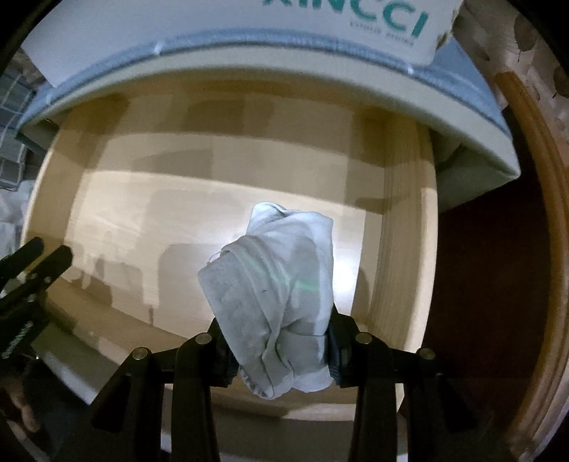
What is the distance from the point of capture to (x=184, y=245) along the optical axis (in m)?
0.193

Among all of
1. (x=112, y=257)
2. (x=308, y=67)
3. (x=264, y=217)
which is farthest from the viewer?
(x=112, y=257)

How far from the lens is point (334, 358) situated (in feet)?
0.250

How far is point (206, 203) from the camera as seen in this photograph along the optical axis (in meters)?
0.200

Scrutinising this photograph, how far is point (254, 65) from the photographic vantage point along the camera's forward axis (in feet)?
0.233

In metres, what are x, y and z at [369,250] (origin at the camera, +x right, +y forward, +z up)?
(0.082, 0.196, -0.010)

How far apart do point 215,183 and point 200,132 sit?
71 millimetres

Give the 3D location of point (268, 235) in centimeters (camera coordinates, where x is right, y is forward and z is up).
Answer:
(-0.6, 9.3, 0.2)

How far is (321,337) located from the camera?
8.6 centimetres

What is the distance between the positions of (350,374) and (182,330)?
0.169 m

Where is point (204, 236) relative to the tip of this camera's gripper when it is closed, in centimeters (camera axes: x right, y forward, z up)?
(-7.5, 6.5, 4.0)

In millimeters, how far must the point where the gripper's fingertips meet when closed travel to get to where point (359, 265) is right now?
95

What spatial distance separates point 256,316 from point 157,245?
16.2 centimetres

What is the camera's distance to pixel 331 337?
83mm

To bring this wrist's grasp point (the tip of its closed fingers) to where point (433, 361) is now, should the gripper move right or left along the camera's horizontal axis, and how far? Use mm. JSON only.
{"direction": "right", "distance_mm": 55}

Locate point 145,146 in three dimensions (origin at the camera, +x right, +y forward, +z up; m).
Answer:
(-0.166, 0.209, 0.112)

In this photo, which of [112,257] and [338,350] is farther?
[112,257]

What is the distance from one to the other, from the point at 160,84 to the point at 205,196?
17.6 cm

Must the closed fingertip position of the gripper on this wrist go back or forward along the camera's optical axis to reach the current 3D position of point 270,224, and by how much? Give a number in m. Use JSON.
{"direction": "back", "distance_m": 0.030}

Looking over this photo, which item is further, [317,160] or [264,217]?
[317,160]

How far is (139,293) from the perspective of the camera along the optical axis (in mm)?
184

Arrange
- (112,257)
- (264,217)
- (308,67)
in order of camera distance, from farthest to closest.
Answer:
1. (112,257)
2. (264,217)
3. (308,67)

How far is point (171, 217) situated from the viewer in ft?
0.645

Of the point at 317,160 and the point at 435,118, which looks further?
the point at 317,160

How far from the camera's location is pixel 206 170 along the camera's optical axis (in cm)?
20.5

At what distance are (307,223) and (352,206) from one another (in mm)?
119

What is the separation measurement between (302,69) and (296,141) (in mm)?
145
